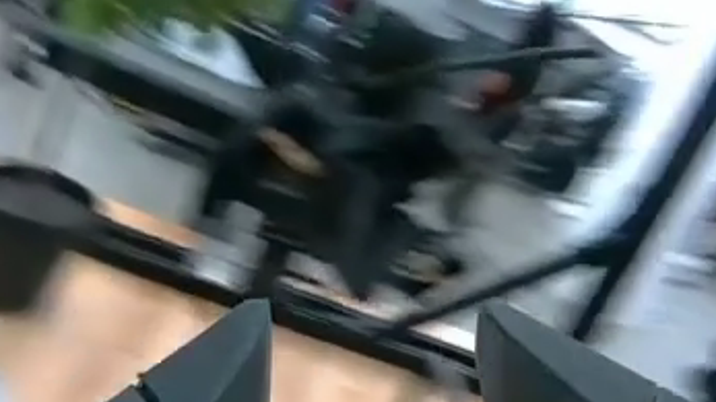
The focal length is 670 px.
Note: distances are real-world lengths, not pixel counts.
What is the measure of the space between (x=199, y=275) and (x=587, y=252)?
0.43 m

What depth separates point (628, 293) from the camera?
2.524ft

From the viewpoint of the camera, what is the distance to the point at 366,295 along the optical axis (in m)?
0.38

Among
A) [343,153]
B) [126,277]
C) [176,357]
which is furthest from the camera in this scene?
[126,277]

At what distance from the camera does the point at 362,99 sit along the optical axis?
43.7 cm

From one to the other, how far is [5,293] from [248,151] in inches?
10.58

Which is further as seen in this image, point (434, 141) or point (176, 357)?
point (434, 141)

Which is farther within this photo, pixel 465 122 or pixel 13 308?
pixel 13 308

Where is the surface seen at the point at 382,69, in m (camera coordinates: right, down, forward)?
(0.015, -0.086, 0.440)

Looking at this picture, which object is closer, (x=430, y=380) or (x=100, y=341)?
(x=100, y=341)

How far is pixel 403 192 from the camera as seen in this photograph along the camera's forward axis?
1.399 feet

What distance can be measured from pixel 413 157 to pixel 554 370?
348 mm

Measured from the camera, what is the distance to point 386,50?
44.0cm

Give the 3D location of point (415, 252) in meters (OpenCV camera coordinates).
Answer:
(0.039, 0.035, 0.459)

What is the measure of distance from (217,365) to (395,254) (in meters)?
0.34

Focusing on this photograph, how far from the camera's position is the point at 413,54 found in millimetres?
435

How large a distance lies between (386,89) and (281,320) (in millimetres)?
379

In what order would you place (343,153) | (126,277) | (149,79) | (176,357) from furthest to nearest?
1. (149,79)
2. (126,277)
3. (343,153)
4. (176,357)

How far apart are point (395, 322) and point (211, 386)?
2.315 feet

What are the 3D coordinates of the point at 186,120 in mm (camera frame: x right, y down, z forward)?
(-260, -122, 1001)

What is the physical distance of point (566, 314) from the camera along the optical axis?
0.80m

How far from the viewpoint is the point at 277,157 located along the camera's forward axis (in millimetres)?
417

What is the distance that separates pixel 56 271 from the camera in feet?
1.81
